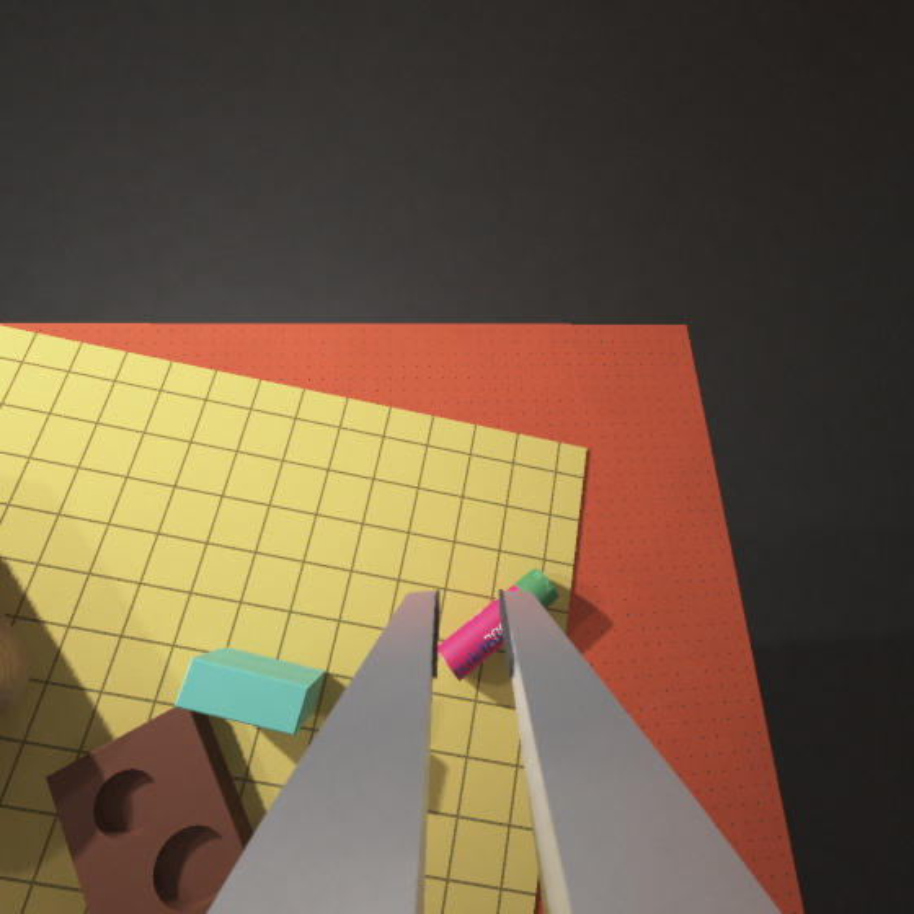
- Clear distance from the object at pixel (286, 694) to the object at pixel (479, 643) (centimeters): 6
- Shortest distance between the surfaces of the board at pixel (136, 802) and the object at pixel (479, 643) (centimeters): 12
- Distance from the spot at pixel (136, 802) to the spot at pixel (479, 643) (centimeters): 18
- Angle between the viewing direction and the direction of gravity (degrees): 16
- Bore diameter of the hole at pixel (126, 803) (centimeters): 3
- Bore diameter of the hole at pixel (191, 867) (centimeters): 3
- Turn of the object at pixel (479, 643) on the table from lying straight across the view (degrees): 37
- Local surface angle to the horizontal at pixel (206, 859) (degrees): 0
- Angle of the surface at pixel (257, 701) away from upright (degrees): 90
